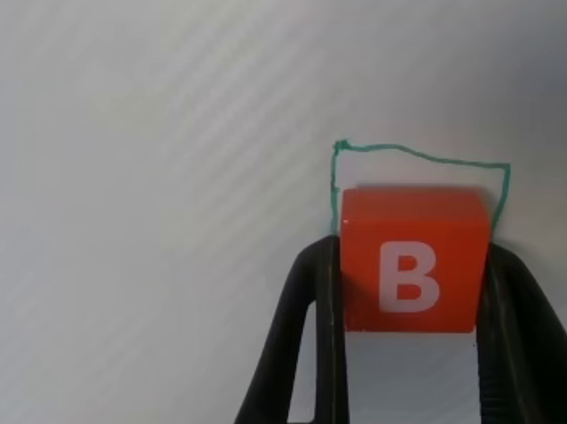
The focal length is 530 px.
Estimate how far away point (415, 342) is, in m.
0.139
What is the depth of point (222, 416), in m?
0.155
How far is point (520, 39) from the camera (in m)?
0.106
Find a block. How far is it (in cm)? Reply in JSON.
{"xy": [413, 228], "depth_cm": 10.4}
